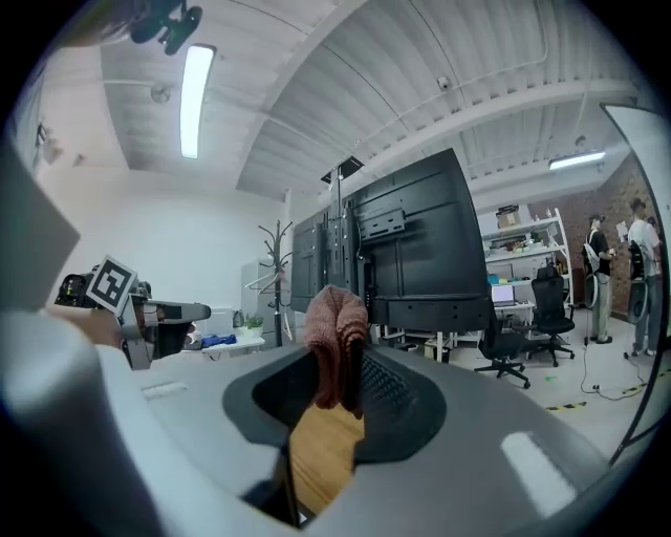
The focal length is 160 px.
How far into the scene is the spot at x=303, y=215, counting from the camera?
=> 103.6 in from the camera.
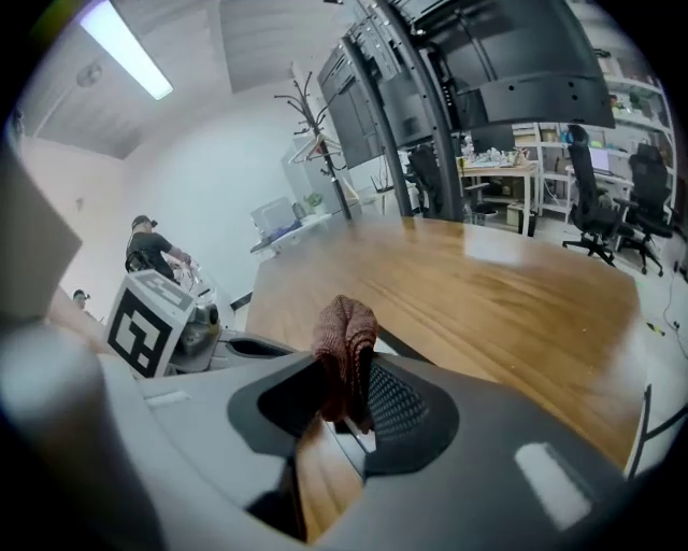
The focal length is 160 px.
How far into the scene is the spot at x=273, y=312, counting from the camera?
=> 12.8 in from the camera.
